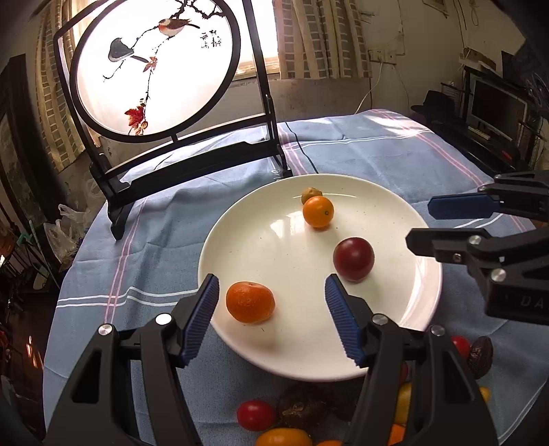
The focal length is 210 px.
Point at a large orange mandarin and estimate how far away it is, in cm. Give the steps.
Location: (250, 302)
Endpoints: (225, 302), (274, 302)
Apparent size = 274 − 225 = 49 px
True size ≈ 4.1 cm
Depth = focal length × true size ÷ apparent size = 210 × 4.1 ÷ 49 = 17.6 cm
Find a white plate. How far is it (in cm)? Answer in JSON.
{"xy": [264, 242], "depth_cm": 25.2}
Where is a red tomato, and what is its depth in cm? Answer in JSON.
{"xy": [353, 254], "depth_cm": 17.9}
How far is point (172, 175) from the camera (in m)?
0.354
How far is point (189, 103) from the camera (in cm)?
28.3
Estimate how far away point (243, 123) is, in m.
0.324
